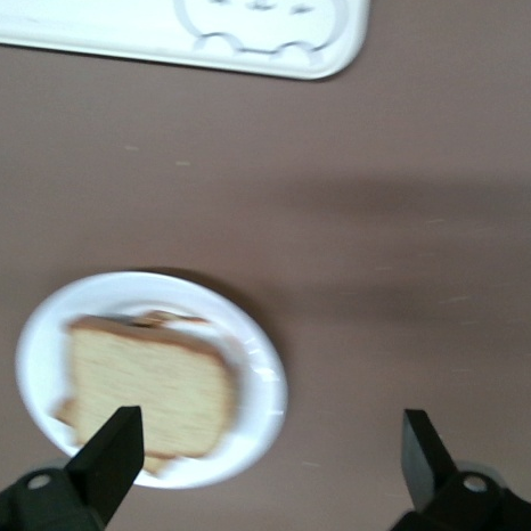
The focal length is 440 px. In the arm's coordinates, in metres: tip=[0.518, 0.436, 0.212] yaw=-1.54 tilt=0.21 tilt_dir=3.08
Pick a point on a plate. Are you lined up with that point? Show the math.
Plate: at (112, 294)
Where the gripper would land: (294, 247)
Gap right in the image: about -0.150 m
Gap up in the image: about -0.031 m
Image right, in the arm's axes = (cos(yaw), sin(yaw)) = (cos(-1.54), sin(-1.54)) = (0.031, -1.000)
Image up, in the arm's axes = (-sin(yaw), cos(yaw)) = (1.000, 0.031)
Move = gap right * image right + gap up * image up = -0.150 * (0.031, -1.000) + (-0.031) * (1.000, 0.031) = (-0.036, 0.149) m
Goal = tip + move = (0.518, 0.436) + (-0.036, 0.149) = (0.482, 0.585) m
Length of the move = sqrt((-0.036)^2 + 0.149^2) = 0.153 m
Lined up (within 0.02 m)? 0.153 >= 0.02, so no
